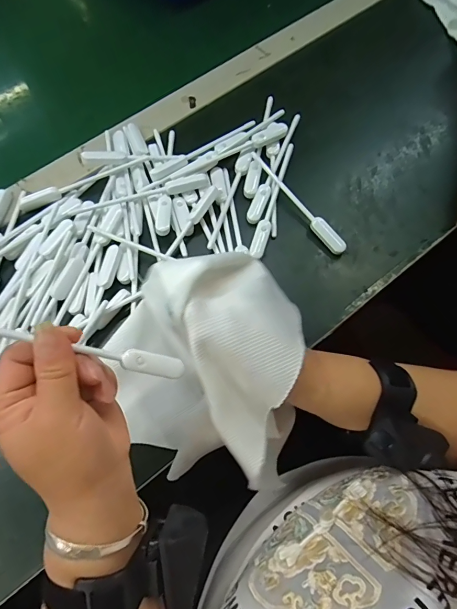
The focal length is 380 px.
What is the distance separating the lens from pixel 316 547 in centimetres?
25.7

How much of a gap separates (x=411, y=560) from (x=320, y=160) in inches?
14.12

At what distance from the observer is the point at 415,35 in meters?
0.496

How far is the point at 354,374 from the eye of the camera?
303mm

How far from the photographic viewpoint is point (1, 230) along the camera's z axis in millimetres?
392

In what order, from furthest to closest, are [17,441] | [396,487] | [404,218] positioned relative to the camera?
[404,218], [396,487], [17,441]

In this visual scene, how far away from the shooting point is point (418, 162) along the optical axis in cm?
42.7

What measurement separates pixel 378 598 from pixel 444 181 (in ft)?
1.323

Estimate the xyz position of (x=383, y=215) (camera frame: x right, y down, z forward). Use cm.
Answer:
(16.6, -9.5, 40.3)

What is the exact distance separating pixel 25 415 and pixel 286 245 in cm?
27.9

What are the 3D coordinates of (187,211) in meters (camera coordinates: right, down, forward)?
(-0.043, -0.097, 0.392)

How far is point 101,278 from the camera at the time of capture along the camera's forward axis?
0.359 metres

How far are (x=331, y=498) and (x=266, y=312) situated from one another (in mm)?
155

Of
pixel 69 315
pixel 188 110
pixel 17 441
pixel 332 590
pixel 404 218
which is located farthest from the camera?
pixel 188 110

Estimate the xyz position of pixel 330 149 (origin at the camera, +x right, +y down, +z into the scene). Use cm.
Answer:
(11.2, -17.1, 41.4)

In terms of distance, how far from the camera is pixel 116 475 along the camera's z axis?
23.4 cm

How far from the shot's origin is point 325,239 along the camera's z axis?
1.258 ft

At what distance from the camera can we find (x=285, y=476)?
1.358 feet

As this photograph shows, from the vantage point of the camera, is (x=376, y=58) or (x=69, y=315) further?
(x=376, y=58)

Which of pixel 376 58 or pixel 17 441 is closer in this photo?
pixel 17 441

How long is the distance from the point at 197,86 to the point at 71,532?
18.63 inches

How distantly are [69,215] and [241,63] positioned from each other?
0.290m

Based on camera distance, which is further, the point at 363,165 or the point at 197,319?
the point at 363,165
